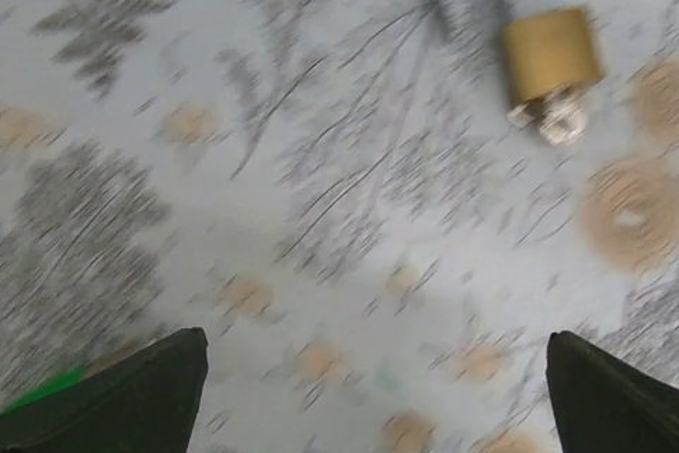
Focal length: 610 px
required jaw opening for the small brass padlock seen at column 554, row 68: 0.031 meters
max dimension of the small brass padlock seen at column 554, row 68: 0.044 meters
measured depth of the small brass padlock seen at column 554, row 68: 0.198 meters
